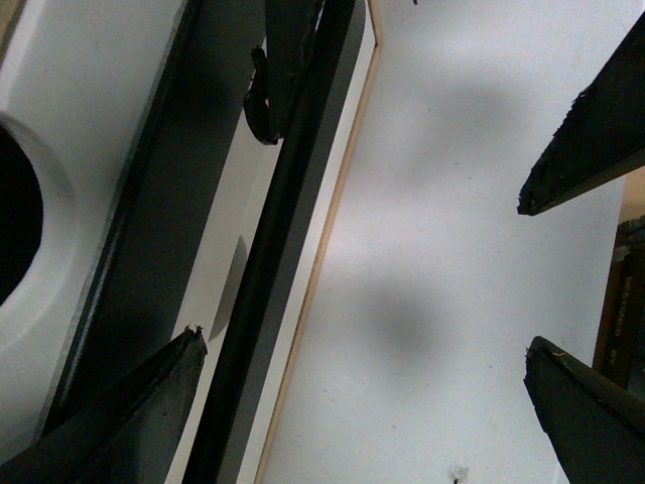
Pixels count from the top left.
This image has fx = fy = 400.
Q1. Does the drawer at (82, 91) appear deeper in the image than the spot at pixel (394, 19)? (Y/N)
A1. N

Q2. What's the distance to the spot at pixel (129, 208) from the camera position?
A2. The spot at pixel (129, 208) sits about 8.4 cm away.

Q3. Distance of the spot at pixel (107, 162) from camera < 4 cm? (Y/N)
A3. N

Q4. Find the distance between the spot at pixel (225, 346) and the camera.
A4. The depth is 9.0 cm.

